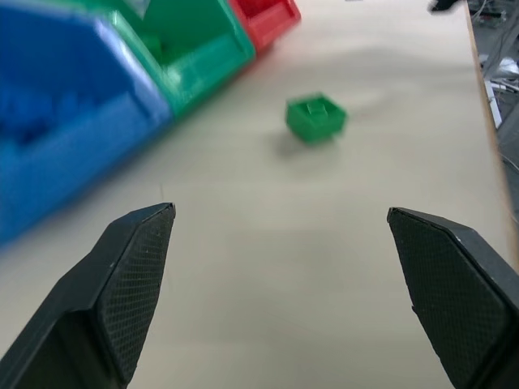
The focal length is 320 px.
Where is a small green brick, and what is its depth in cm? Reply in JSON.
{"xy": [316, 119], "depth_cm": 22.2}
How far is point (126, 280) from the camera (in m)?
0.066
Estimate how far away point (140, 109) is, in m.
0.190
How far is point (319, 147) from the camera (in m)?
0.233
